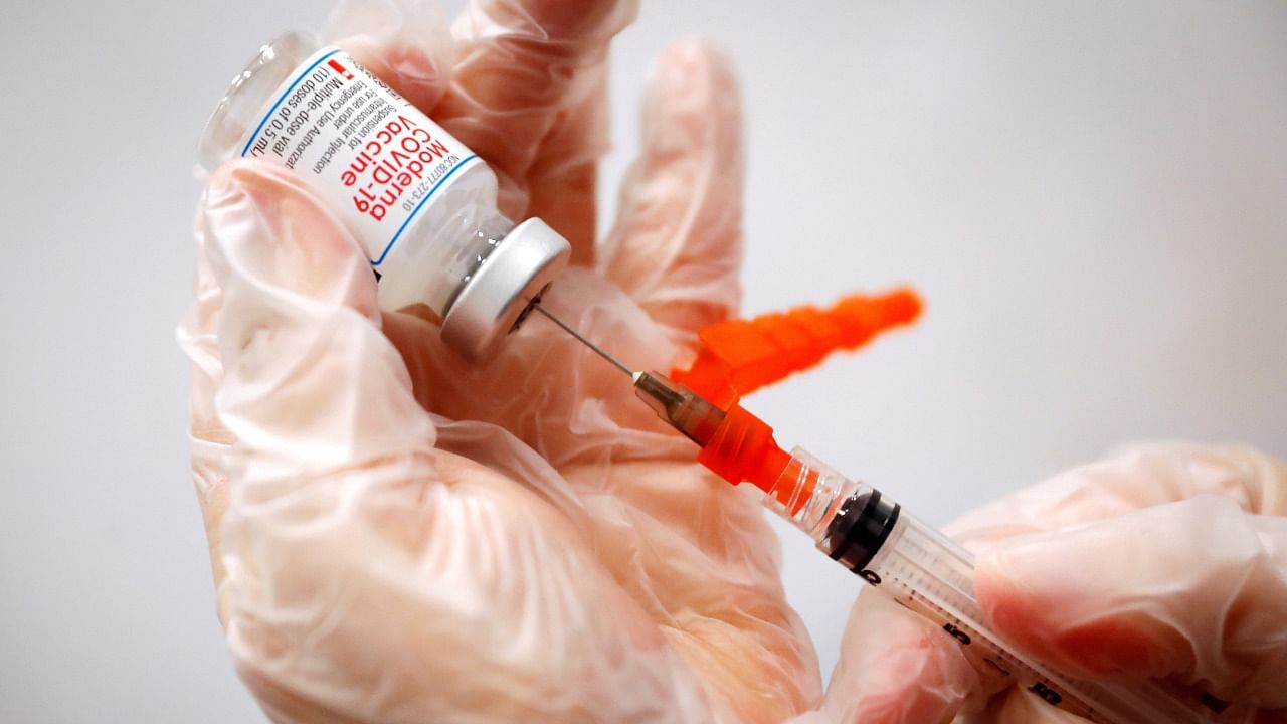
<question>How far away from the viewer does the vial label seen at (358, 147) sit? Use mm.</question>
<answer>141 mm.</answer>
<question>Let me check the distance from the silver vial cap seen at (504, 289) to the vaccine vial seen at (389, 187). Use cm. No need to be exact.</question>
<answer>2 cm.</answer>
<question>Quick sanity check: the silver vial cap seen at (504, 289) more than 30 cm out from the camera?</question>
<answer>No.</answer>
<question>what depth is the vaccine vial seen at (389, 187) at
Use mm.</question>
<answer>140 mm.</answer>
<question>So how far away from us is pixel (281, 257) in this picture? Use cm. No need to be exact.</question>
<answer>14 cm.</answer>
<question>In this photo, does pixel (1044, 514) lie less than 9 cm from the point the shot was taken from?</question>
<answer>No.</answer>
